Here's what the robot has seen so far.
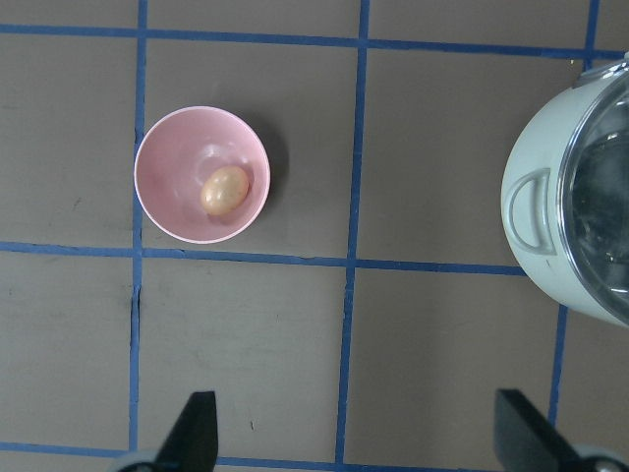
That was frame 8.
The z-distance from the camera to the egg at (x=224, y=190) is 46.8 cm.
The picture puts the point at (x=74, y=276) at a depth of 51.4 cm.
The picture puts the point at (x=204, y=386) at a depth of 52.1 cm.
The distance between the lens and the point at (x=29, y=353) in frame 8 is 52.2 cm.
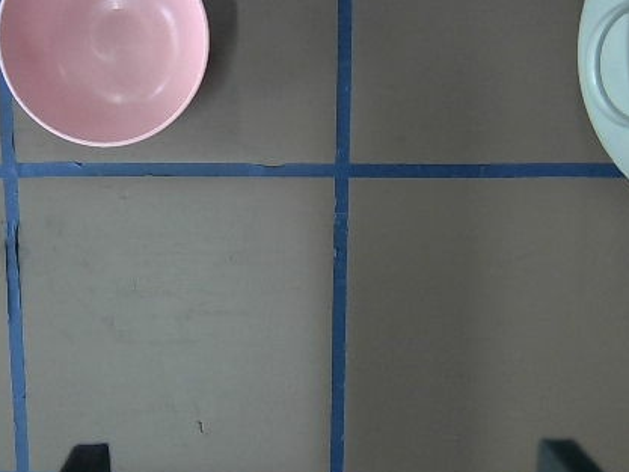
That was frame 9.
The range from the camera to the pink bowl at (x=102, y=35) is 46.7 cm.
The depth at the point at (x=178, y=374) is 52.0 cm.
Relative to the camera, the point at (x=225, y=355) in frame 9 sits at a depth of 51.8 cm.
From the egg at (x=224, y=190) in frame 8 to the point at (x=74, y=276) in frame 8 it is 20.8 cm.
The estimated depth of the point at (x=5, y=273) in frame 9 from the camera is 50.3 cm.
